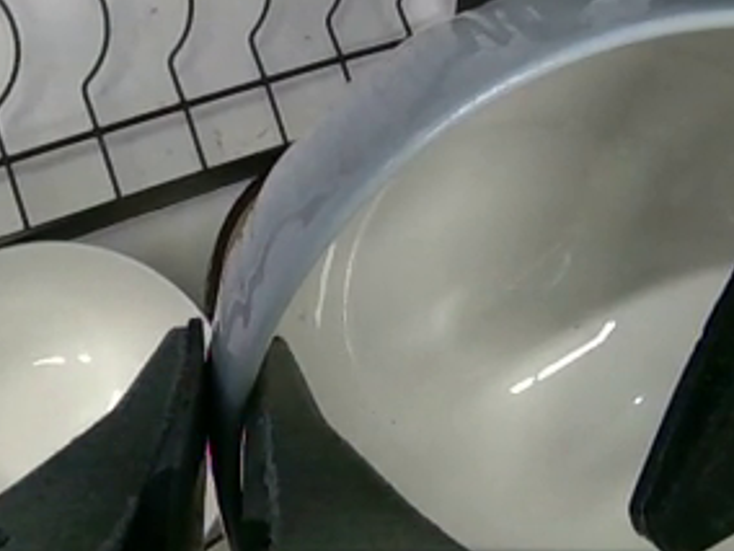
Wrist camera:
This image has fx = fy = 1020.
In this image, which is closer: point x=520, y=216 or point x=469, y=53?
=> point x=469, y=53
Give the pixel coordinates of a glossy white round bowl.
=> x=536, y=254
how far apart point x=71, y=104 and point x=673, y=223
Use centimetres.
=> 26.7
